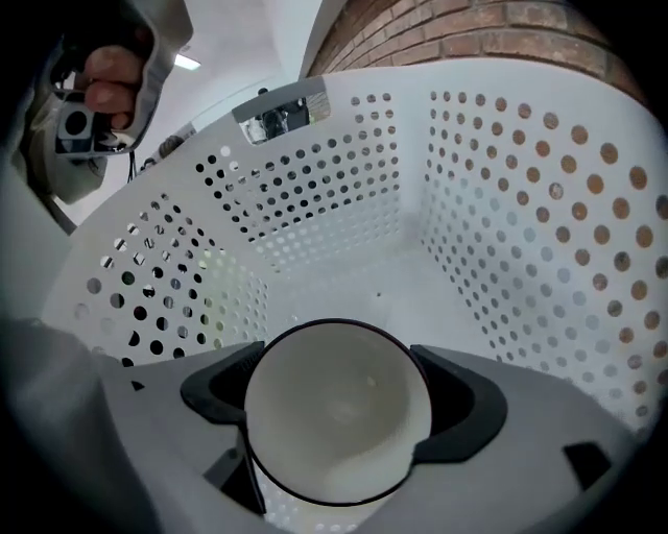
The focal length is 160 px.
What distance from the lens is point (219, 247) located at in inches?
5.64

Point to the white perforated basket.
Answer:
(501,199)

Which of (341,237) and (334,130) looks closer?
(334,130)

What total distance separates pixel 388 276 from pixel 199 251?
210 millimetres

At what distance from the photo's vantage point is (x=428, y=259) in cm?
18.7

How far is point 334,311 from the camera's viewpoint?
0.642ft

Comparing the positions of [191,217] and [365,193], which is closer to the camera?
[191,217]

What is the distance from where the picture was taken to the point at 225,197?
0.433ft

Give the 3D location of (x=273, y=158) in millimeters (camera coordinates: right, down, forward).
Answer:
(-53, -102, 121)

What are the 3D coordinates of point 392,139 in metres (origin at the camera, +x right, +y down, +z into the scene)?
(0.059, -0.129, 0.123)

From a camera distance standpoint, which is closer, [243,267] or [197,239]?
[197,239]

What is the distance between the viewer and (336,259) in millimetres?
224

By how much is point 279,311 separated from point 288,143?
19.1cm

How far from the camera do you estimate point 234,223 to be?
0.152 meters

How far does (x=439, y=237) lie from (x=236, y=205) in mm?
218

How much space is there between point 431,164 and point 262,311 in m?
0.245

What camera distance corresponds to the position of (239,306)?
0.488ft

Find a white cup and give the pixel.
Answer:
[334,442]

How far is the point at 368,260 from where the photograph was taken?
8.43 inches
